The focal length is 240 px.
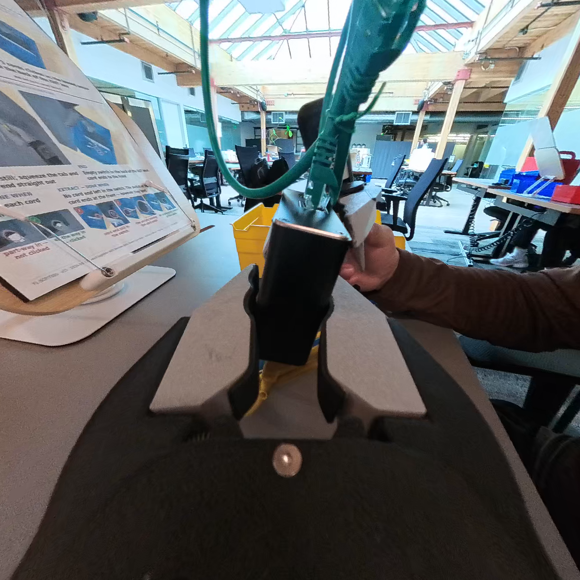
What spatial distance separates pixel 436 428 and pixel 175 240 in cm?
38.3

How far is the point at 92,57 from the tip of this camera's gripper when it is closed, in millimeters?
7721

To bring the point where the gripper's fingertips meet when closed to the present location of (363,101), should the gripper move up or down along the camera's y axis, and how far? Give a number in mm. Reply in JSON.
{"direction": "up", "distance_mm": 48}

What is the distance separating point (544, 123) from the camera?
1734 mm

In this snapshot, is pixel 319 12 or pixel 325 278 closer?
pixel 325 278

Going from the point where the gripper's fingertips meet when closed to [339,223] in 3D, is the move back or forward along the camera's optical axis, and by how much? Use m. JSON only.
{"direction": "back", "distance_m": 0.058}

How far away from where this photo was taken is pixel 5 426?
0.658 feet

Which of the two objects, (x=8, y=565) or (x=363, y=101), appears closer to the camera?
(x=363, y=101)

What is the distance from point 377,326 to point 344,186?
0.20 m

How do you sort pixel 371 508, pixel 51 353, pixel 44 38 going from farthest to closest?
1. pixel 44 38
2. pixel 51 353
3. pixel 371 508

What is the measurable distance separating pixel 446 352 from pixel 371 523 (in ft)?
1.02

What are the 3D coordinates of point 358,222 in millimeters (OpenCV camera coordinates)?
(46, -46, 165)

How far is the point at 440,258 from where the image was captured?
2.75 metres

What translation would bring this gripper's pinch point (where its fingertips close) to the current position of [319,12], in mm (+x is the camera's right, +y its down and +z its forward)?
(553, -5250, 4465)

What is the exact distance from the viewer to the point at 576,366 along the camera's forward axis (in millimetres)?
375

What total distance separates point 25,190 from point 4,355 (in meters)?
0.18

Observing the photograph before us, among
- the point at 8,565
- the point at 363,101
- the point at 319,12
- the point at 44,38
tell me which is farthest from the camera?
the point at 319,12

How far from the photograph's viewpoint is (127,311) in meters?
0.35

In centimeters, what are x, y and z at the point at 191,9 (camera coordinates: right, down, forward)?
(-191.5, -544.5, 472.4)

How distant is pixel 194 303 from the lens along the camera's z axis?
14.83 inches

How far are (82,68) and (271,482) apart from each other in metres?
7.63

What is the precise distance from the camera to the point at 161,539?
0.132 ft

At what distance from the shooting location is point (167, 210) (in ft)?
1.30

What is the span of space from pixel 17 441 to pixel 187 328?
0.23 metres

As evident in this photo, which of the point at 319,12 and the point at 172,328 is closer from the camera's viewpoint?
the point at 172,328

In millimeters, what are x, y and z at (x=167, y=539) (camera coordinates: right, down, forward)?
(-20, 41, 40)

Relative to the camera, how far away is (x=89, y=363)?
263 millimetres
